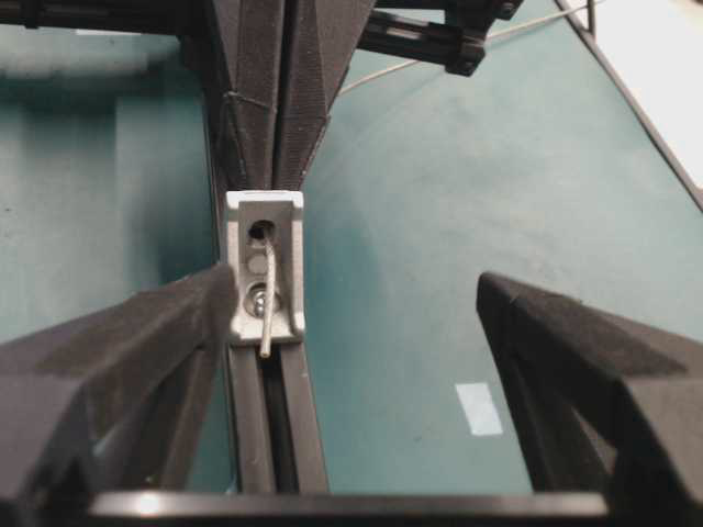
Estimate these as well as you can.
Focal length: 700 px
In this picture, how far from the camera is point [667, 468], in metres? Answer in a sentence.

The depth at point [667, 468] is 0.085 m.

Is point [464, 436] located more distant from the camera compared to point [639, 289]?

No.

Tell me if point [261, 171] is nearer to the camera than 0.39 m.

Yes.

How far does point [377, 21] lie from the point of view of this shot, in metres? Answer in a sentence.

By my estimate, point [377, 21] is 0.227 m from the camera.

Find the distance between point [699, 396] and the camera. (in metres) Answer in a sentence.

The distance between the camera and point [699, 396] comes out to 0.090 m.

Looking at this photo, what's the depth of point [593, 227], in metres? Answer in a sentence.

Point [593, 227] appears at a camera distance of 0.281 m.

